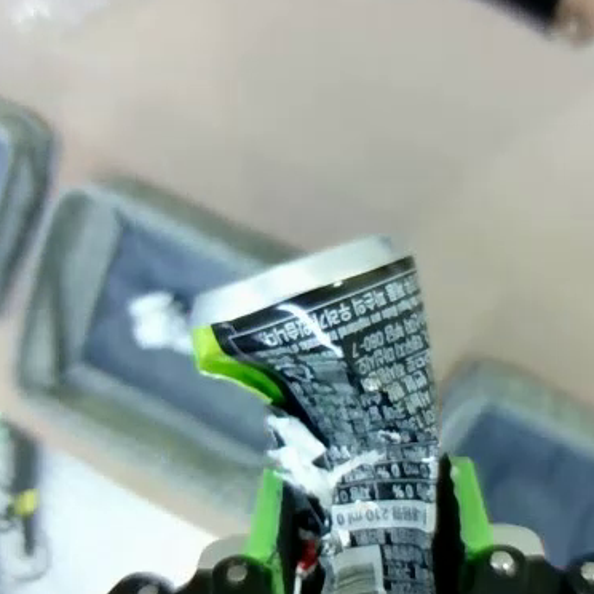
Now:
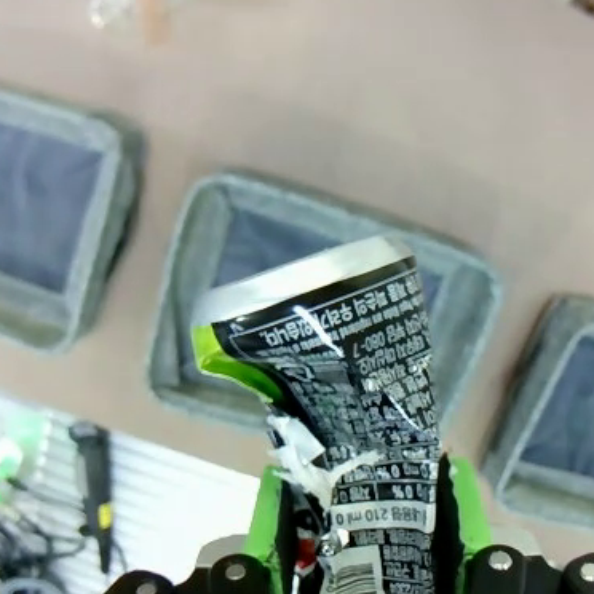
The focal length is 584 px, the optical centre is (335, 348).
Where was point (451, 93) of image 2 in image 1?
[363, 112]
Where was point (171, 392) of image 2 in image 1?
[41, 392]
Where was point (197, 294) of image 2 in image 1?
[83, 301]
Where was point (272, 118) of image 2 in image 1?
[172, 129]
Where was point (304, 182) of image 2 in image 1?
[196, 199]
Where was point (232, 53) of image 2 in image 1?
[143, 59]
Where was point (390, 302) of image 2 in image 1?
moved
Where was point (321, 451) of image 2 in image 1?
moved
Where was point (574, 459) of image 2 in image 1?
hidden
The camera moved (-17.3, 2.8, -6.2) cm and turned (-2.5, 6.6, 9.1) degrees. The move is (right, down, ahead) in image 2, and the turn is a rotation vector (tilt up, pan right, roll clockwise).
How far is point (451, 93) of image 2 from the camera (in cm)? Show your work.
Same point in image 1: (363, 112)
Lens distortion: too large to triangulate
Depth ≈ 51.3 cm
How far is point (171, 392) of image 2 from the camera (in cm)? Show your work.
Same point in image 1: (41, 392)
Lens distortion: too large to triangulate
Depth ≈ 54.2 cm
